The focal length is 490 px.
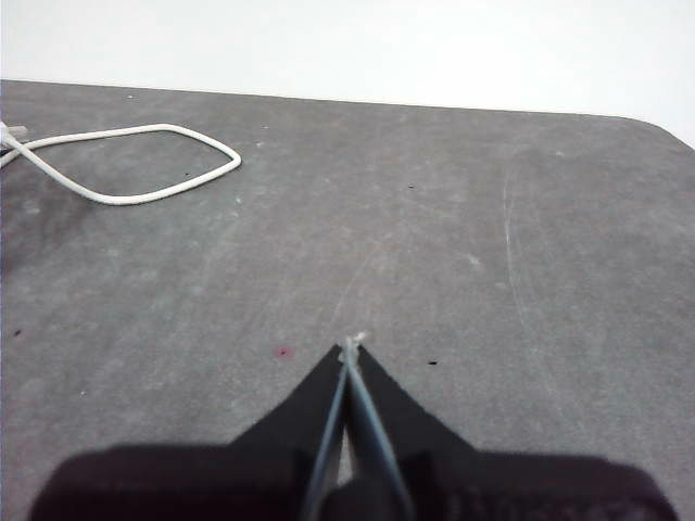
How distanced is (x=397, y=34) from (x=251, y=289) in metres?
0.485

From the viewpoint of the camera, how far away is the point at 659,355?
0.997 feet

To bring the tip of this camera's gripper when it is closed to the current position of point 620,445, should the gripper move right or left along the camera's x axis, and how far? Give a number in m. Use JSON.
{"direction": "right", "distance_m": 0.133}

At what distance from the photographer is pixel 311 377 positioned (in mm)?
106

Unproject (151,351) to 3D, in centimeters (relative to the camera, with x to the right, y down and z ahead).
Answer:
(-11.8, 5.3, 28.3)

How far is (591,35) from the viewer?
66.5 cm

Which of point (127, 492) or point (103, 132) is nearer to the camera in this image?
point (127, 492)

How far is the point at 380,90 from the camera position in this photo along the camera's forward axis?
712mm

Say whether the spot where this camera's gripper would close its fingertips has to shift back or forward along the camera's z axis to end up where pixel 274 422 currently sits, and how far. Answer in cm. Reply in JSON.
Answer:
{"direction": "back", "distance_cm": 4.7}

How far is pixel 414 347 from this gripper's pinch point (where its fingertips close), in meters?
0.170

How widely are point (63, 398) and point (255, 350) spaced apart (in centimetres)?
10.0

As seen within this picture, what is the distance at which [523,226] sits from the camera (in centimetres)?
43.1

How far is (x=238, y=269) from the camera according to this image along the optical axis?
13.93 inches

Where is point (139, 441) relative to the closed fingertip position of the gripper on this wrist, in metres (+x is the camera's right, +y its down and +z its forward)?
(-0.103, 0.061, 0.101)

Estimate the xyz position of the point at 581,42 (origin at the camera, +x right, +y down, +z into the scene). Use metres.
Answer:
(0.307, -0.295, 0.670)

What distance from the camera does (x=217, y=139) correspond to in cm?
56.1

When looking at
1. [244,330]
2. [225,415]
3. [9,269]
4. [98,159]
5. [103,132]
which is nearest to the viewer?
[225,415]

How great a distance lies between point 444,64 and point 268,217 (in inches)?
16.26

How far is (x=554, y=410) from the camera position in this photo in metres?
0.264

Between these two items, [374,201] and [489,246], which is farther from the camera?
[374,201]

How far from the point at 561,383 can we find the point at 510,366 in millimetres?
29

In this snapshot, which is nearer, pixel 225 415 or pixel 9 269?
pixel 225 415

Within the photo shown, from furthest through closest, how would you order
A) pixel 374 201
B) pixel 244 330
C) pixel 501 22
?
1. pixel 501 22
2. pixel 374 201
3. pixel 244 330

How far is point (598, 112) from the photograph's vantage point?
0.724 meters

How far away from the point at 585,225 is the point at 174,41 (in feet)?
1.915

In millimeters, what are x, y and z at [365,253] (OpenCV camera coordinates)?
(7, -4, 382)

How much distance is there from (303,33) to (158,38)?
0.202 m
